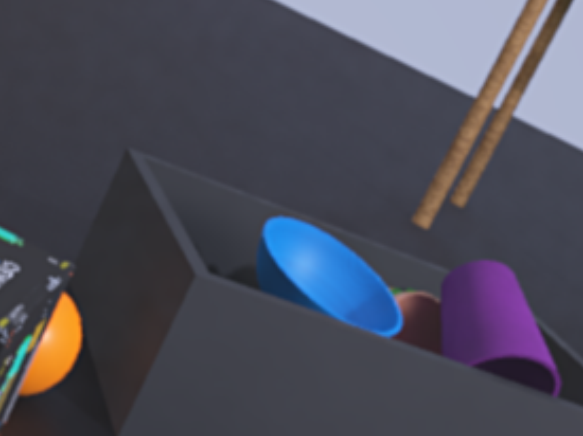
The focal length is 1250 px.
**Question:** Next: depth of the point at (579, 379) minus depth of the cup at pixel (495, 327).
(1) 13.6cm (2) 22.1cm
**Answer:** 1

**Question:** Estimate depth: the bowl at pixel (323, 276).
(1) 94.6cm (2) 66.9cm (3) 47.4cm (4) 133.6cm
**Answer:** 1

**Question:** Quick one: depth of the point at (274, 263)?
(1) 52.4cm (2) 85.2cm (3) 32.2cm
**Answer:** 2

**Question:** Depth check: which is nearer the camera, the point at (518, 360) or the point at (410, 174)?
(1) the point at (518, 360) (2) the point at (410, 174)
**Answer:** 1

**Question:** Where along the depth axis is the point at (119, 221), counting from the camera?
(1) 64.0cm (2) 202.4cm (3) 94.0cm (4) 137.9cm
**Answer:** 3

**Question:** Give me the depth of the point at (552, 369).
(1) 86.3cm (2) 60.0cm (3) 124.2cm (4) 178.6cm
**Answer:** 1

